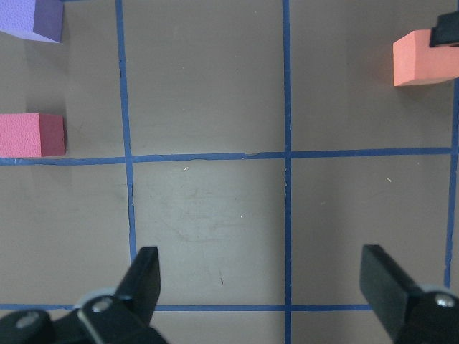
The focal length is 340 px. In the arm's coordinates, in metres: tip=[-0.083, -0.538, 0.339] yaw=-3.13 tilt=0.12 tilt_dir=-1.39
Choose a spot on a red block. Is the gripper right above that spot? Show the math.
Red block: at (29, 135)
Going straight down, the gripper lands at: (253, 175)
Error right in the image ≈ -0.300 m
Error up in the image ≈ 0.063 m
Image right, in the arm's axes = (cos(yaw), sin(yaw)) = (cos(-3.13), sin(-3.13)) = (-1.000, -0.012)
Image up, in the arm's axes = (-sin(yaw), cos(yaw)) = (0.012, -1.000)
Move = error right * image right + error up * image up = -0.300 * (-1.000, -0.012) + 0.063 * (0.012, -1.000) = (0.301, -0.059) m
New position = tip + move = (-0.083, -0.538) + (0.301, -0.059) = (0.218, -0.597) m
Distance to move = sqrt(0.301^2 + (-0.059)^2) = 0.307 m
Lined up (within 0.02 m)? 0.307 >= 0.02, so no
